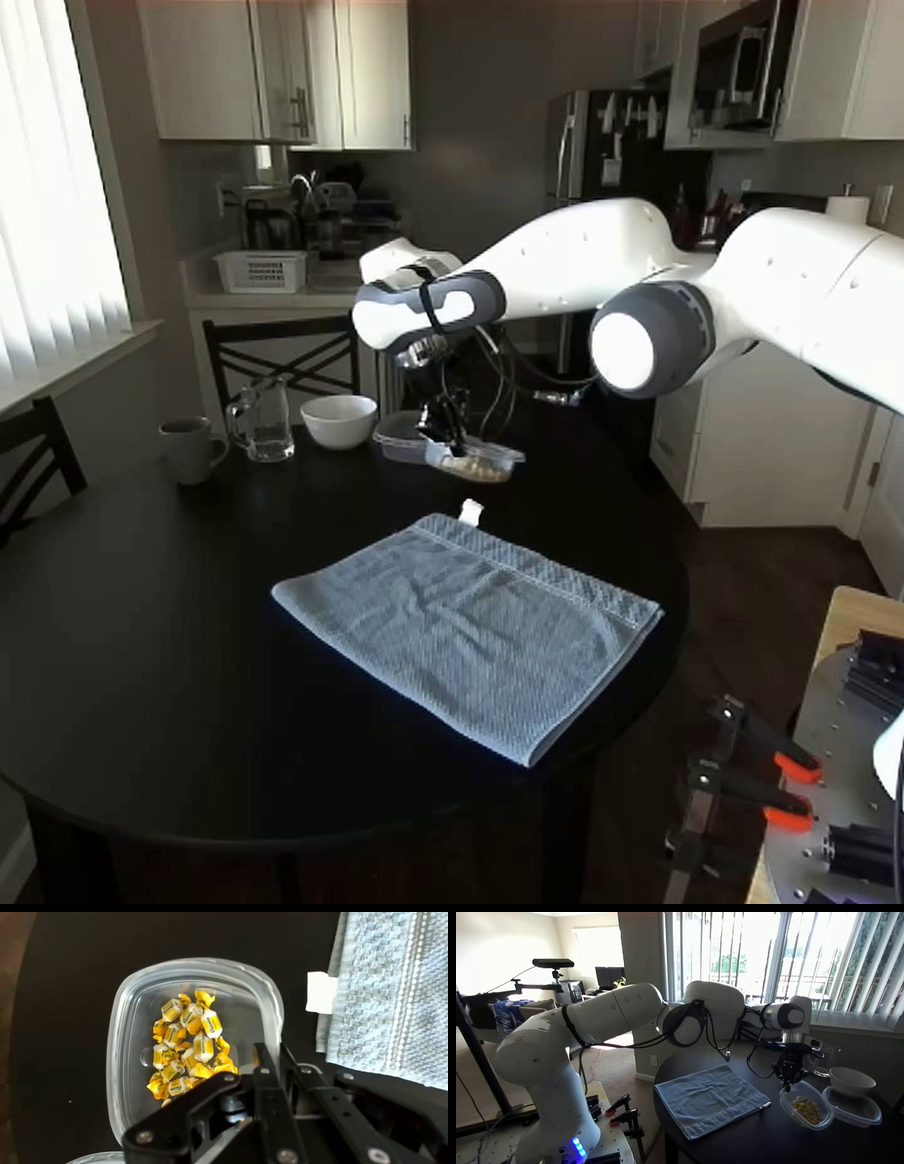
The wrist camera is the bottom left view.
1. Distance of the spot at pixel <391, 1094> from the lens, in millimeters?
around 107 millimeters
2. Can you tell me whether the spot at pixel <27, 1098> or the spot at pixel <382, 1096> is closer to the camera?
the spot at pixel <382, 1096>
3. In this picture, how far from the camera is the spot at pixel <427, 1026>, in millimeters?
around 232 millimeters
